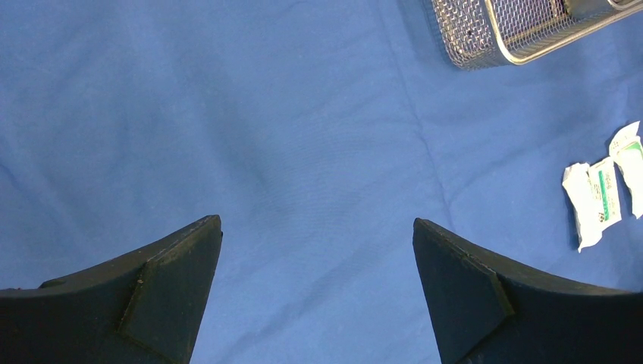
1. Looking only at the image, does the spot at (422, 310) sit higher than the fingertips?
no
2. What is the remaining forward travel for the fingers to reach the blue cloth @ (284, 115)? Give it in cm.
approximately 14.1cm
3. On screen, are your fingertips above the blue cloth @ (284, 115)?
no
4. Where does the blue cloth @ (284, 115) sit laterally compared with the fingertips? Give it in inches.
left: 1.1in
